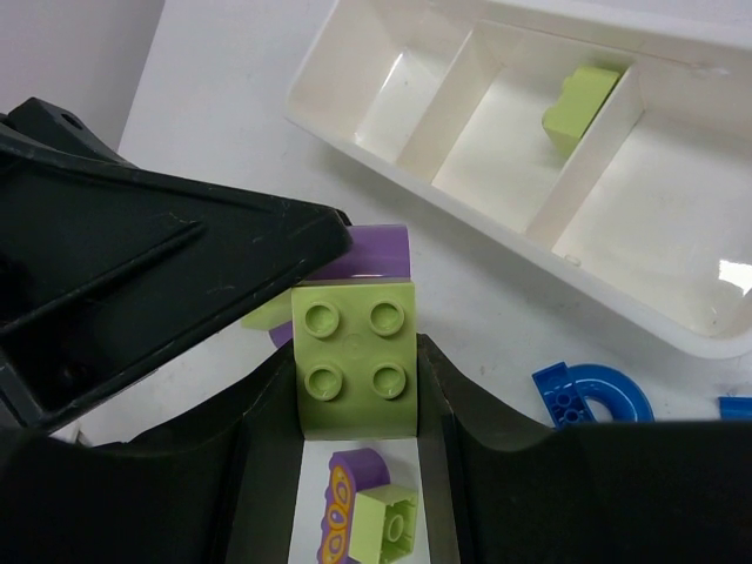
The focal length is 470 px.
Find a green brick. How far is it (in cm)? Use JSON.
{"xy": [354, 326], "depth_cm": 12.5}
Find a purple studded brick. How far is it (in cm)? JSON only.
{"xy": [367, 470], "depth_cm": 25.3}
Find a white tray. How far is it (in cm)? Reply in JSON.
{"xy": [452, 91], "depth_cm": 25.0}
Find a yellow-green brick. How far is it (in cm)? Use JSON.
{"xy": [585, 91], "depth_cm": 19.9}
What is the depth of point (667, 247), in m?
0.199
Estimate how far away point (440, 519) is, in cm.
8.3
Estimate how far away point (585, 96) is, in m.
0.199
